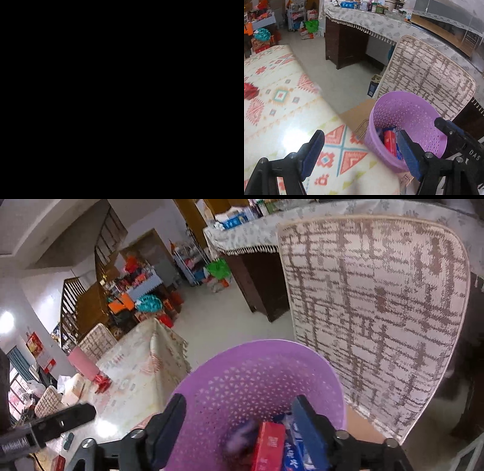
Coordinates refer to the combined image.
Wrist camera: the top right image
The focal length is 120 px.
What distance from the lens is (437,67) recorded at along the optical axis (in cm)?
38.8

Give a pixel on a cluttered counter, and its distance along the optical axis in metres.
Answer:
(371, 17), 0.801 metres

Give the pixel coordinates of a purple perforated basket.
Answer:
[414,112]

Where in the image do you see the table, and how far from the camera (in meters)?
[268,107], 0.221 meters

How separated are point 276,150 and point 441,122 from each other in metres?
0.308

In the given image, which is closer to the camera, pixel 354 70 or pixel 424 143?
pixel 424 143

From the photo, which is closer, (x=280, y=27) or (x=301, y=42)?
(x=301, y=42)

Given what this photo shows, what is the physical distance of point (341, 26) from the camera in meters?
1.145

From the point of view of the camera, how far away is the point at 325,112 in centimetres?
24.6

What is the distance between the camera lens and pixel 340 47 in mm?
1385

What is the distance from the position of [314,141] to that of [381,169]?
154mm

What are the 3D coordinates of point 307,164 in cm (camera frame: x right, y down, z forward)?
(-4.1, 4.9, 6.7)

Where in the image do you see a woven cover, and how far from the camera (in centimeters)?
(427,77), 42.6 centimeters

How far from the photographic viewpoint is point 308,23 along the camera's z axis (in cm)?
214.9

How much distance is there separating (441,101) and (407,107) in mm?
209

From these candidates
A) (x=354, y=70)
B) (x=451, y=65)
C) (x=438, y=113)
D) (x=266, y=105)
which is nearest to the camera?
(x=266, y=105)

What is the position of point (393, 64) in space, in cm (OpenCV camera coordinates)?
(14.0, -15.5, 52.1)

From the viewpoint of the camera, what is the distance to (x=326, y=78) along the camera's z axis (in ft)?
4.734

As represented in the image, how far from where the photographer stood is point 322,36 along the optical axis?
2.500 metres

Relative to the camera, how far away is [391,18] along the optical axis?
27.90 inches

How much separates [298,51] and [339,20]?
50.69 inches
